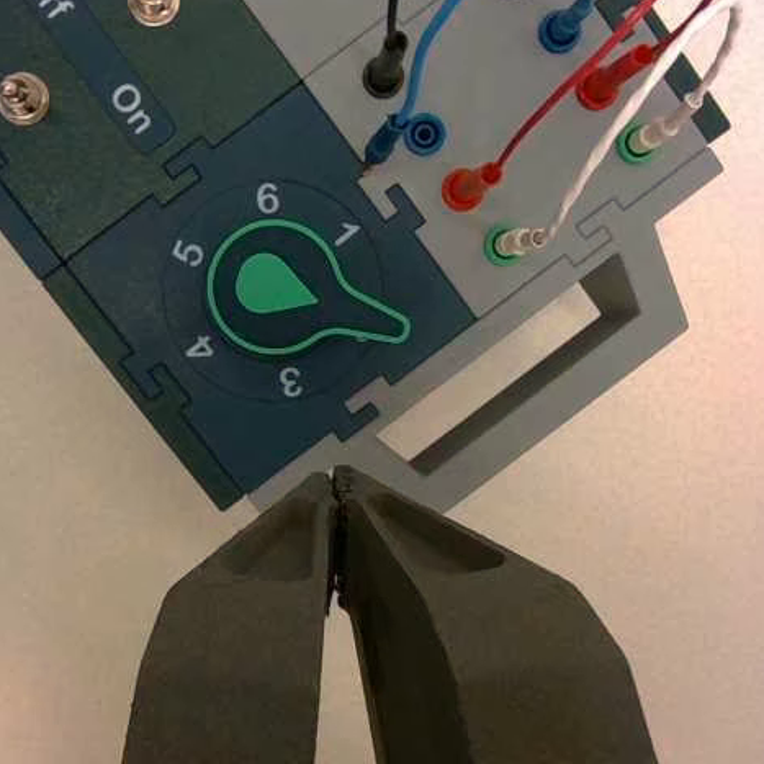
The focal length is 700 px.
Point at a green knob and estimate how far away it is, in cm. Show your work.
Pixel: (280, 293)
Endpoints: (298, 223), (311, 344)
Apparent size = √((311 − 298)² + (344 − 223)²) = 122 px
True size ≈ 3.7 cm
Depth = focal length × true size / apparent size = 700 × 3.7 / 122 = 21.2 cm
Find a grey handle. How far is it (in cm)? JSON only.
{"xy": [555, 368], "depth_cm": 24.9}
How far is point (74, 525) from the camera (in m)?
0.323
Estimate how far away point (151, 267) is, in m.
0.232
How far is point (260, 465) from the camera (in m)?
0.238
